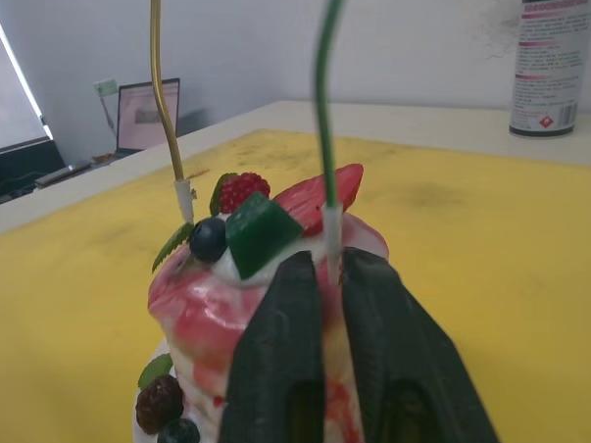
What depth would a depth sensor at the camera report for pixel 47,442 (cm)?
16.0 centimetres
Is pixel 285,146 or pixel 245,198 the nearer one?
Pixel 245,198
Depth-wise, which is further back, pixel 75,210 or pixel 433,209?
Pixel 75,210
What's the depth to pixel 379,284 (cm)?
7.6 centimetres
